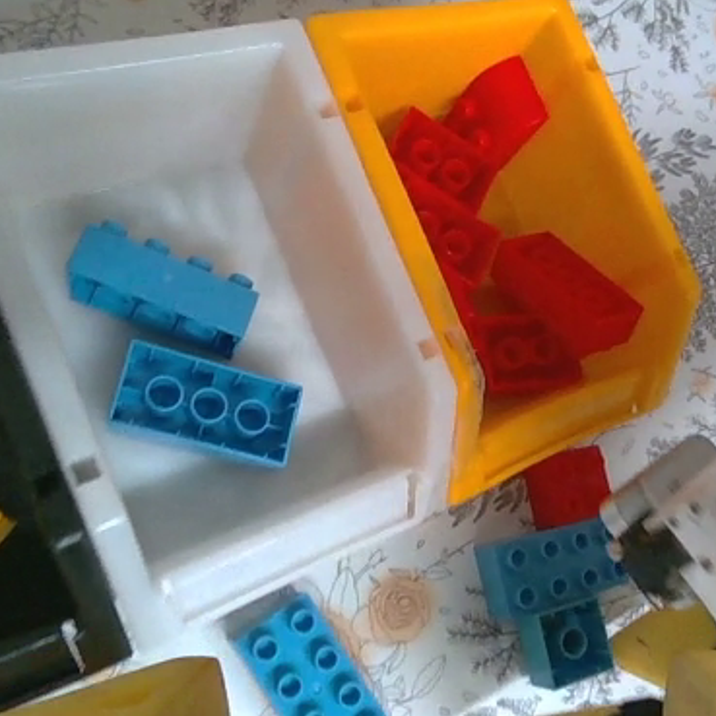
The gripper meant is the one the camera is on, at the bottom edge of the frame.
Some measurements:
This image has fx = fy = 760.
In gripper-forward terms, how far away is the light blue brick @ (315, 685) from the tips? ~13.4 cm.
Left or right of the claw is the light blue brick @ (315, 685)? Left.
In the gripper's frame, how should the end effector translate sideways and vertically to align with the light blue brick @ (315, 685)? Left: 4.5 cm / down: 13.9 cm.
